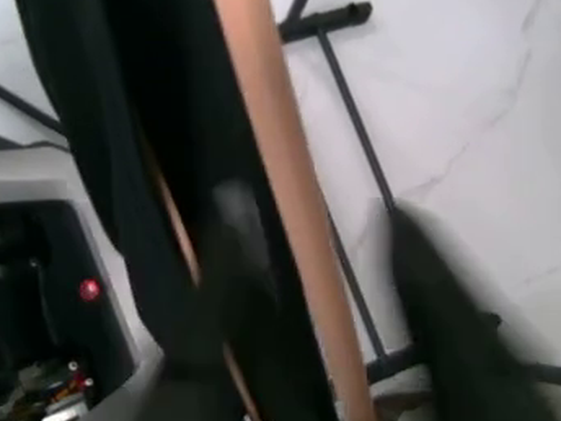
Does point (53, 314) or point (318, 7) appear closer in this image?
point (53, 314)

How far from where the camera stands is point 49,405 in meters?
0.686

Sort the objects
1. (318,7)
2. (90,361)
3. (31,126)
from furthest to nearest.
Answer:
(318,7) > (31,126) > (90,361)

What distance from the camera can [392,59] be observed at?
1.189m

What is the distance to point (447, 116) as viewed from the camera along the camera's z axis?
1.196m

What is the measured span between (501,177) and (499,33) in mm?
350

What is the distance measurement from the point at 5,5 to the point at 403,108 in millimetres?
826

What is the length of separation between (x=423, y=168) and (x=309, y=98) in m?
0.290

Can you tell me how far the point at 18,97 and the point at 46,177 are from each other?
1.093 feet

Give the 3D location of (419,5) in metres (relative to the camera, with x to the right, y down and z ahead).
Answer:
(0.318, -0.468, 1.230)

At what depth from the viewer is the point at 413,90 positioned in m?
1.187

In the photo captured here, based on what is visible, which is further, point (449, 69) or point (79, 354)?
point (449, 69)

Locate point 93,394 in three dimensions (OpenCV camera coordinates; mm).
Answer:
(-253, 248, 701)

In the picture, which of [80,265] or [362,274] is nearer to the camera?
[80,265]

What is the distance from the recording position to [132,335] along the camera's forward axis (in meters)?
0.722

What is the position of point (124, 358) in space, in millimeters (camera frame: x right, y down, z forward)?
(-213, 202, 712)

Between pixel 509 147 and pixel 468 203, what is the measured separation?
17.4cm

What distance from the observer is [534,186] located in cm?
121.3

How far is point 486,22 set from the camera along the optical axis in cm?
126.4

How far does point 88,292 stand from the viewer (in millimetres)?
717

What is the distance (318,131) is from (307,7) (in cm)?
27.8

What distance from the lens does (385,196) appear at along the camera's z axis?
3.692 ft

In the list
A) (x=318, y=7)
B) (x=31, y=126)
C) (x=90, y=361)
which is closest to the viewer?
(x=90, y=361)
